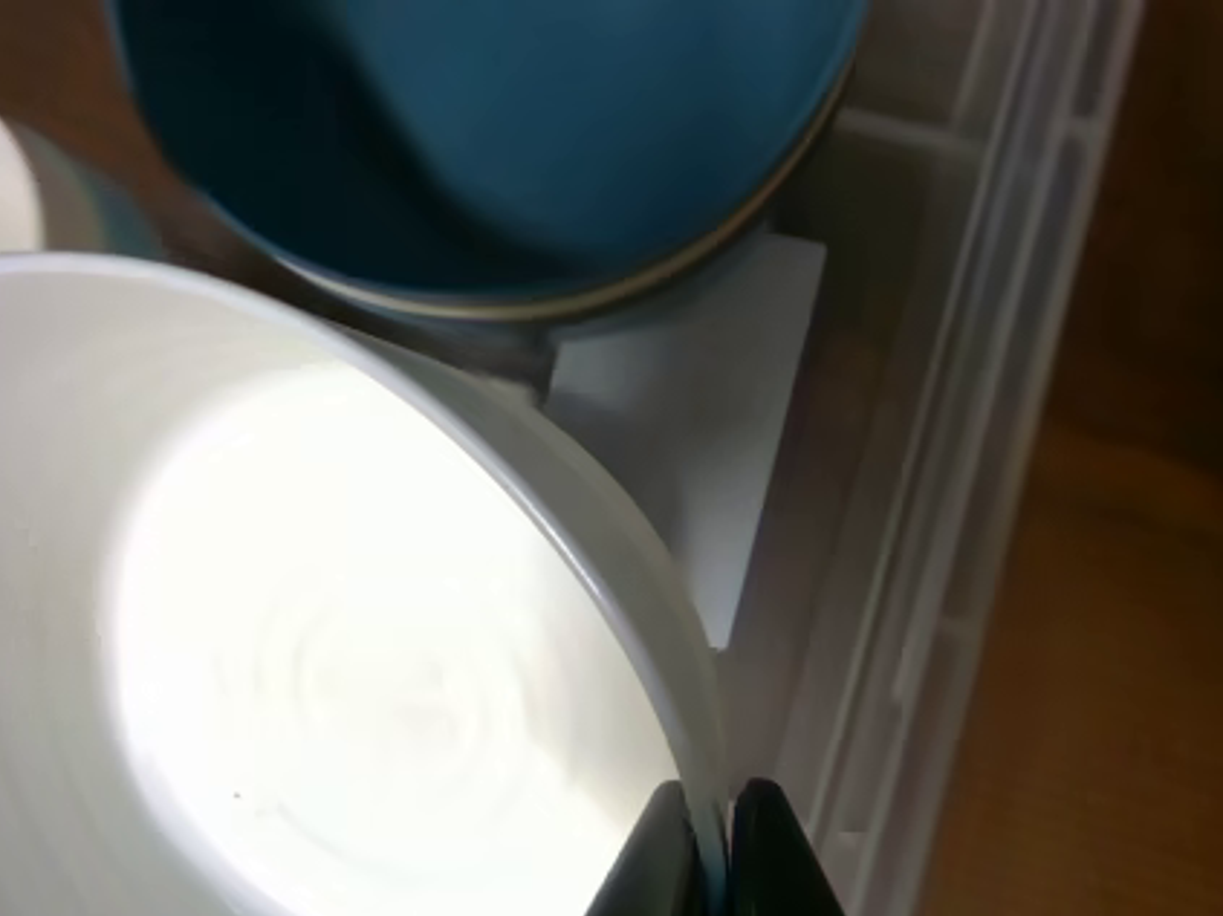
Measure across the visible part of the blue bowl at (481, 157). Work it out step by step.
Physical size ≈ 13.3 cm
Edges: (169, 158), (796, 158)
Apparent size = 796 - 169 = 627 px
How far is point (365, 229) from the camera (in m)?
0.232
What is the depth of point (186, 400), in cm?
12.1
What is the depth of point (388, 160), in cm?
25.6
